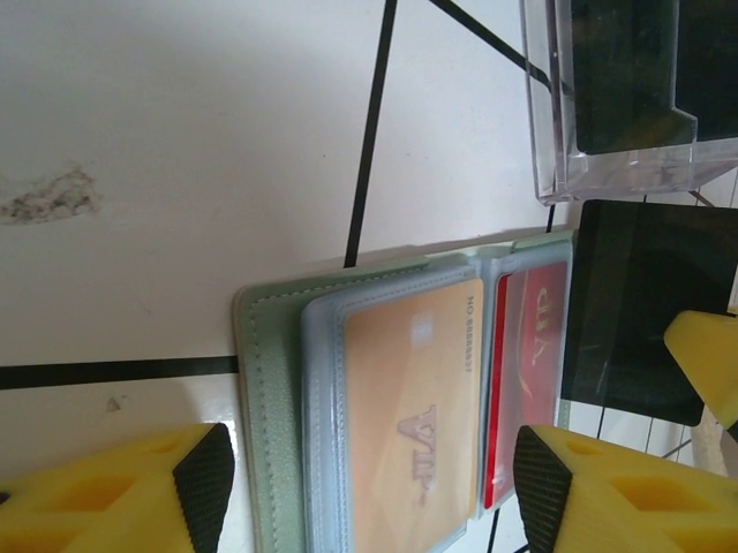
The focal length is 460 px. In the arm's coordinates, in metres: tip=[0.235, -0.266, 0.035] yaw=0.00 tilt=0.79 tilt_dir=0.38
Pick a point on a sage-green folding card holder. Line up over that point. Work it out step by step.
Sage-green folding card holder: at (268, 392)
Where the gripper would land: (312, 409)
Gap right in the picture ≈ -0.009 m
Gap up in the picture ≈ 0.006 m
Picture right, in the arm's axes = (cos(yaw), sin(yaw)) = (cos(0.00), sin(0.00)) = (1.000, 0.000)
Picture up, in the arm's axes = (-sin(yaw), cos(yaw)) = (0.000, 1.000)
Move = gap right × picture right + gap up × picture up = -0.009 × (1.000, 0.000) + 0.006 × (0.000, 1.000) = (-0.009, 0.006) m
Target = tip + move = (0.235, -0.266) + (-0.009, 0.006) = (0.226, -0.260) m
Length of the move = √((-0.009)² + 0.006²) = 0.011 m
Lined up before the move (within 0.02 m)? 0.011 < 0.02, so yes
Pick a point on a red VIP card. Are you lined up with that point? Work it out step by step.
Red VIP card: at (540, 346)
Where the gripper would land: (312, 409)
Gap right in the picture ≈ 0.104 m
Gap up in the picture ≈ -0.007 m (measured in the arm's xy plane; from this camera angle, the point appears above the landing spot)
Picture right, in the arm's axes = (cos(yaw), sin(yaw)) = (cos(0.00), sin(0.00)) = (1.000, 0.000)
Picture up, in the arm's axes = (-sin(yaw), cos(yaw)) = (0.000, 1.000)
Move = gap right × picture right + gap up × picture up = 0.104 × (1.000, 0.000) + (-0.007) × (0.000, 1.000) = (0.104, -0.007) m
Target = tip + move = (0.235, -0.266) + (0.104, -0.007) = (0.339, -0.273) m
Length of the move = √(0.104² + (-0.007)²) = 0.104 m
Lined up (within 0.02 m)? 0.104 ≥ 0.02, so no
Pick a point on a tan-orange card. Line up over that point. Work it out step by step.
Tan-orange card: at (409, 392)
Where the gripper would land: (312, 409)
Gap right in the picture ≈ 0.031 m
Gap up in the picture ≈ -0.004 m
Picture right, in the arm's axes = (cos(yaw), sin(yaw)) = (cos(0.00), sin(0.00)) = (1.000, 0.000)
Picture up, in the arm's axes = (-sin(yaw), cos(yaw)) = (0.000, 1.000)
Move = gap right × picture right + gap up × picture up = 0.031 × (1.000, 0.000) + (-0.004) × (0.000, 1.000) = (0.031, -0.004) m
Target = tip + move = (0.235, -0.266) + (0.031, -0.004) = (0.266, -0.270) m
Length of the move = √(0.031² + (-0.004)²) = 0.031 m
Lined up before the move (within 0.02 m)? 0.031 ≥ 0.02, so no
